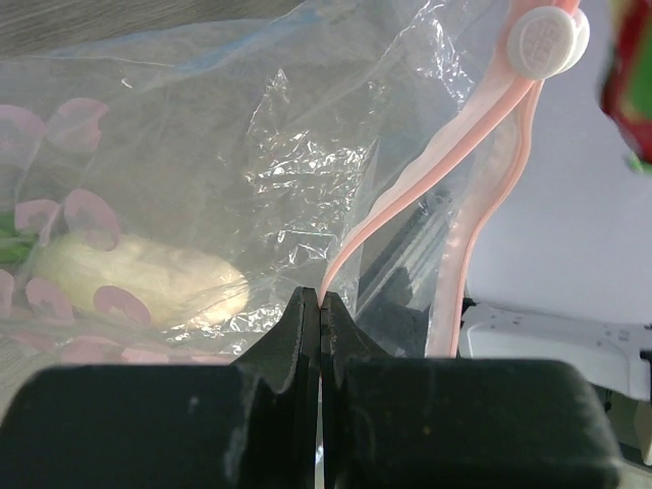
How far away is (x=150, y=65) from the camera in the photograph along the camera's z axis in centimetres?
33.1

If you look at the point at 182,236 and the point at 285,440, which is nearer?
the point at 285,440

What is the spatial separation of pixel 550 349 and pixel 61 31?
0.533 metres

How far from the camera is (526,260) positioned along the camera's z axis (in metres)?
0.776

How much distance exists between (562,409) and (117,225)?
13.95 inches

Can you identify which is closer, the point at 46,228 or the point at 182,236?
the point at 46,228

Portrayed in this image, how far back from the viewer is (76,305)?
1.012ft

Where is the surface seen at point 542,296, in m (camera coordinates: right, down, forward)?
(0.437, 0.102, 0.806)

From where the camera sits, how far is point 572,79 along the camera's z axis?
0.543 metres

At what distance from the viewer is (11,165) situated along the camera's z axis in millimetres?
272

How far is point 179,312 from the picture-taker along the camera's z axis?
14.25 inches

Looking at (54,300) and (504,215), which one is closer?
(54,300)

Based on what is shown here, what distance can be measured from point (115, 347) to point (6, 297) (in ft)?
0.285

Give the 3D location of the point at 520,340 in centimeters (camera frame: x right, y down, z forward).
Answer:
(22.6, 11.0, 46.4)

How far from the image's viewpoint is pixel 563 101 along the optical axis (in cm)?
56.6

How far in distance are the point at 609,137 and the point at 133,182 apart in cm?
61.6

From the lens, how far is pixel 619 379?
0.395 m

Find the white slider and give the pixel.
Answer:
(546,40)
